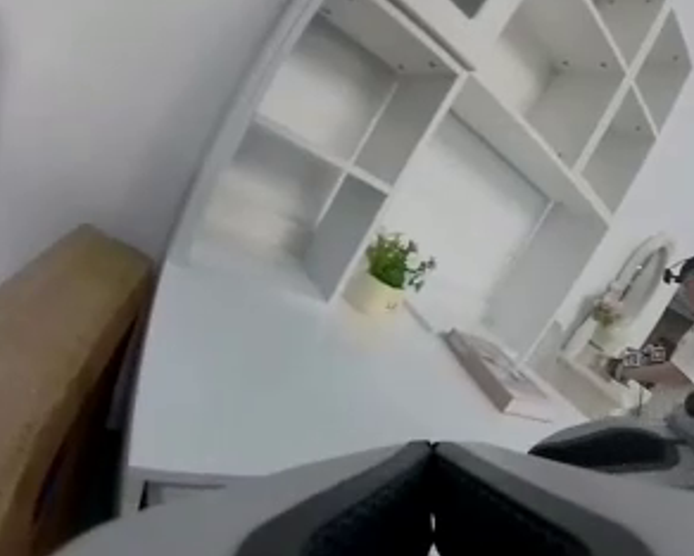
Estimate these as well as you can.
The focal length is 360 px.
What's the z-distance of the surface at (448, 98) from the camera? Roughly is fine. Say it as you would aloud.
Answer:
twenty-two inches
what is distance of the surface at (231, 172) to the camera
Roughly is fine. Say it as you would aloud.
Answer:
thirty inches
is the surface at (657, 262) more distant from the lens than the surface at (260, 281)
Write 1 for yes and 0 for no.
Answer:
1
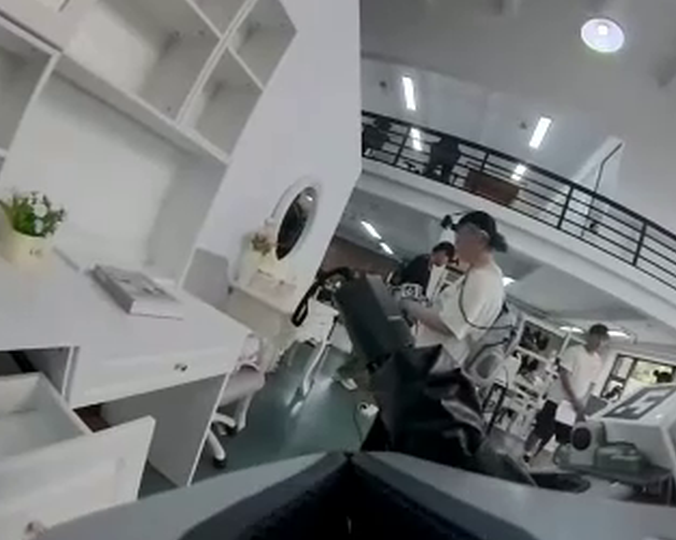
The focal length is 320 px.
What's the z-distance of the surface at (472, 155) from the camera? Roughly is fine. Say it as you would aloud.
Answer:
one hundred eighty-six inches
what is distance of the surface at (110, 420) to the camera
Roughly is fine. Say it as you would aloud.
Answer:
forty-nine inches
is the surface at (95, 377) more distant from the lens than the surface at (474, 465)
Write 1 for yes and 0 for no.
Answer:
1
